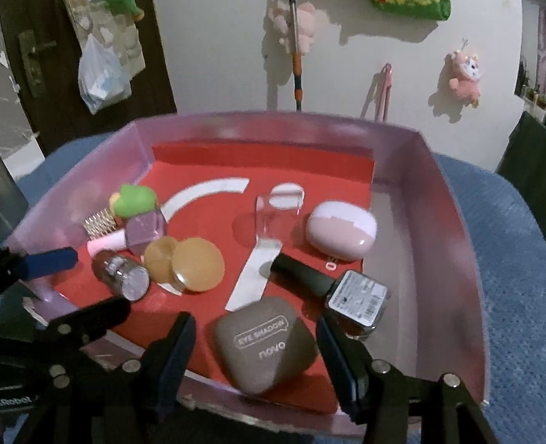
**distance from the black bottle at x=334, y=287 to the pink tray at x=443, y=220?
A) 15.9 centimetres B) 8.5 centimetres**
B

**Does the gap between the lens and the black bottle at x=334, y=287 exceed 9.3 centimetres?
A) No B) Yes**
B

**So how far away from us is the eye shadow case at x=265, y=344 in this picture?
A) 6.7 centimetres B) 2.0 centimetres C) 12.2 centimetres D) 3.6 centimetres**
C

